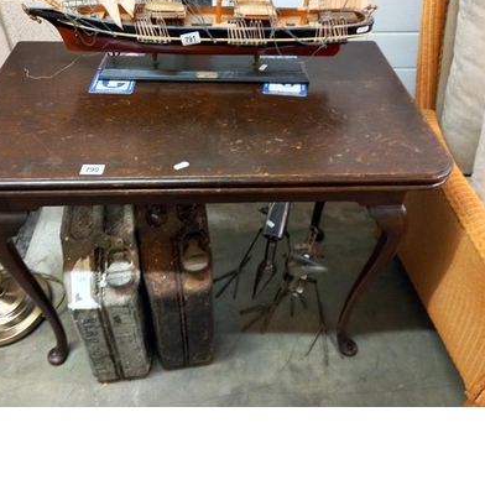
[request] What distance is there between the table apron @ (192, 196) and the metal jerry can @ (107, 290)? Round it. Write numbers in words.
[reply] Twelve inches.
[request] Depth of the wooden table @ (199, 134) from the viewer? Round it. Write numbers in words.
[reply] Forty-five inches.
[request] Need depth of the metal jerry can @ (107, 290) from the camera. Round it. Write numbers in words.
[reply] Forty-nine inches.
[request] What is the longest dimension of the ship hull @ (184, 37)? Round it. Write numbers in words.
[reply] Twenty-seven inches.
